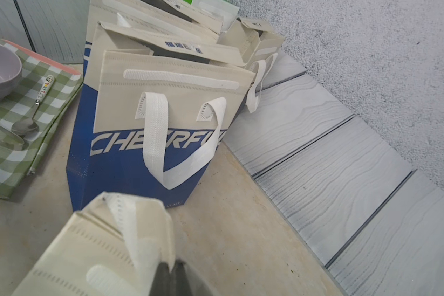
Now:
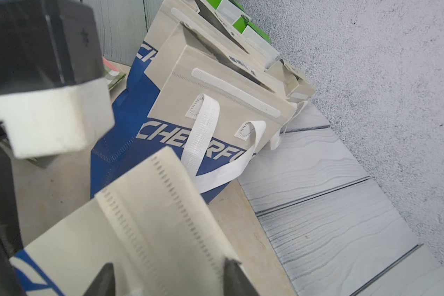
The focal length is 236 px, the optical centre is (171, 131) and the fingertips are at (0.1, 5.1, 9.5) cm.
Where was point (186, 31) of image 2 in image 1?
[107, 32]
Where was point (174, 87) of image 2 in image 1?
[109, 95]
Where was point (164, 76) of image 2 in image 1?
[97, 87]
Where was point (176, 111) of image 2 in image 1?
[123, 117]
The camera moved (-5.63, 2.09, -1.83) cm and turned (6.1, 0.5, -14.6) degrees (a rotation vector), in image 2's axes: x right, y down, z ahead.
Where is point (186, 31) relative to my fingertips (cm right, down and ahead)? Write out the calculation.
Same point in image 1: (107, 32)
Lens distortion: small
With the camera's turn undone = (107, 32) rotated by (-6.1, -0.5, 14.6) degrees = (130, 48)
Shift in x = 130 - 186 = -56 px
Pixels from centre = 130 - 171 = -41 px
Depth = (focal length · move right - pixels from centre · move ahead) / shift = (236 · (-5.63) - (-41) · (-1.83)) / (-56) = (-1328.68 - 75.03) / (-56) = -1403.71 / (-56) = 25.1 cm
Right of the camera ≈ 1.6 cm
Down from the camera ≈ -9.9 cm
From the fingertips = (right, down, depth) - fingertips = (1.6, -9.9, 25.1) - (0.1, 5.1, 9.5) = (1.5, -15.0, 15.6) cm
Between the fingers? no
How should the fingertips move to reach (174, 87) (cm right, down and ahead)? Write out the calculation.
Same point in image 1: (109, 95)
Lens distortion: small
With the camera's turn undone = (109, 95) rotated by (-6.1, -0.5, 14.6) degrees = (115, 106)
Shift in x = 115 - 174 = -59 px
Pixels from centre = 115 - 171 = -56 px
Depth = (focal length · move right - pixels from centre · move ahead) / shift = (236 · (-5.63) - (-56) · (-1.83)) / (-59) = (-1328.68 - 102.48) / (-59) = -1431.16 / (-59) = 24.3 cm
Right of the camera ≈ 0.3 cm
Down from the camera ≈ -4.3 cm
From the fingertips = (right, down, depth) - fingertips = (0.3, -4.3, 24.3) - (0.1, 5.1, 9.5) = (0.2, -9.4, 14.8) cm
Between the fingers? no
